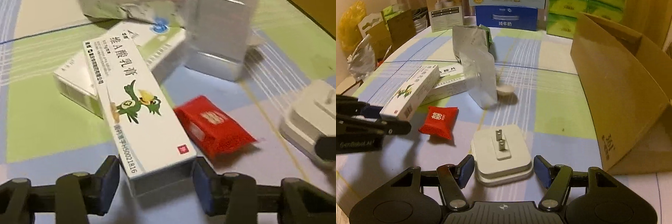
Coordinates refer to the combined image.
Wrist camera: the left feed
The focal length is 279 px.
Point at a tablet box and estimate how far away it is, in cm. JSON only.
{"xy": [119, 60], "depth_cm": 19.1}
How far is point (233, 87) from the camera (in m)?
0.253
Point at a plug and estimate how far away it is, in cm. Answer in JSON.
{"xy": [318, 118], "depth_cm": 19.0}
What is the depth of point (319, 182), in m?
0.184
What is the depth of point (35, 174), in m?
0.191
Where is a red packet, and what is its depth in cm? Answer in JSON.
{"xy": [214, 127], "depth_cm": 19.2}
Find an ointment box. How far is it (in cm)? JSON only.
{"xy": [136, 104], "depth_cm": 16.5}
